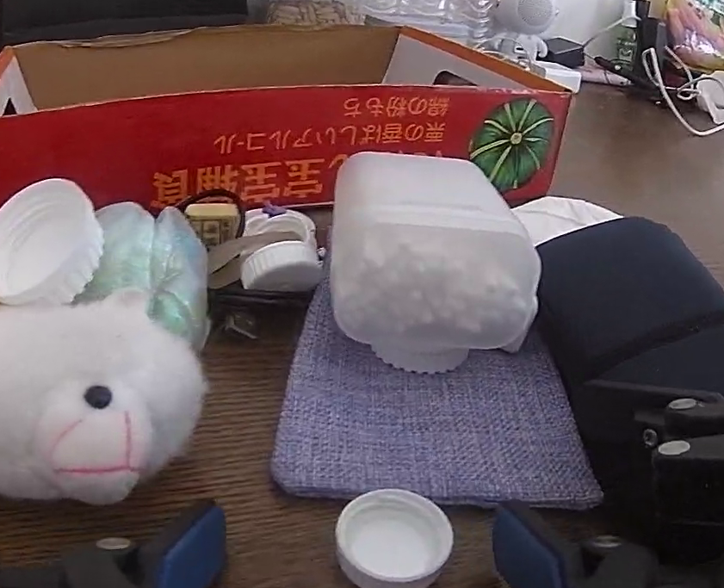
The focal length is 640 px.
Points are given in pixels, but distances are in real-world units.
Any idea how far the spot at pixel (120, 145) is from the spot at pixel (551, 119)?
9.3 inches
please estimate depth for the spot at pixel (42, 313)
6.2 inches
What's the distance to the spot at pixel (551, 119) from the camera position?
14.0 inches
Tell which is farther away: the spot at pixel (120, 145) or the spot at pixel (312, 175).
the spot at pixel (312, 175)
Please report the distance between the lens and the spot at pixel (107, 583).
3.2 inches
is the camera less than 20 inches away from the spot at pixel (156, 147)
Write 1 for yes and 0 for no.
1
Compute the norm of the vector from the spot at pixel (107, 583) to the spot at pixel (156, 147).
9.0 inches
